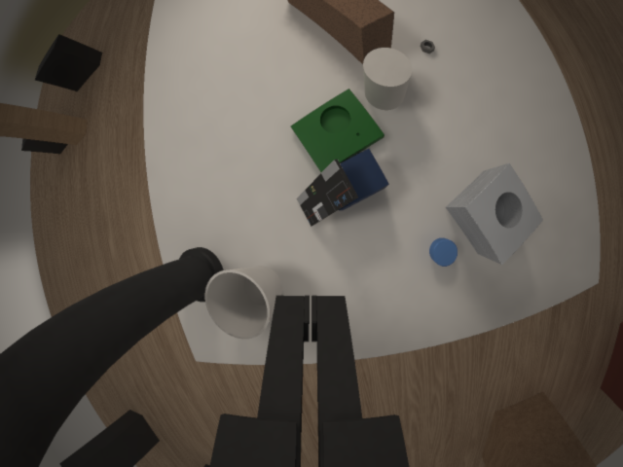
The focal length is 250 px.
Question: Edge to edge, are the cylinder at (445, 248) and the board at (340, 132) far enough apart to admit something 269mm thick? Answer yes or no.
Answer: No.

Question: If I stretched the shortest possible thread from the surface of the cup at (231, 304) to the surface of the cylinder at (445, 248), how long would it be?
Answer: 205mm.

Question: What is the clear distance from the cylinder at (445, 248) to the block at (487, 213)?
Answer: 23mm.

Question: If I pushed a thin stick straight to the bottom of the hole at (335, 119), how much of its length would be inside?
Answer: 11mm.

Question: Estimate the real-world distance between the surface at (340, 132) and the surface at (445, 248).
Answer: 198mm.

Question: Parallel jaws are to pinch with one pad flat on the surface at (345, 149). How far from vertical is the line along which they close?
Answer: 0°.

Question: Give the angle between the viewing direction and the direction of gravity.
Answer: 14°.

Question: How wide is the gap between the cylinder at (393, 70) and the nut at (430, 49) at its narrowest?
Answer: 72mm.

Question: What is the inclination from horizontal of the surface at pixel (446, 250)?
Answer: 0°.

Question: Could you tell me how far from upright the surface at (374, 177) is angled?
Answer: 90°.

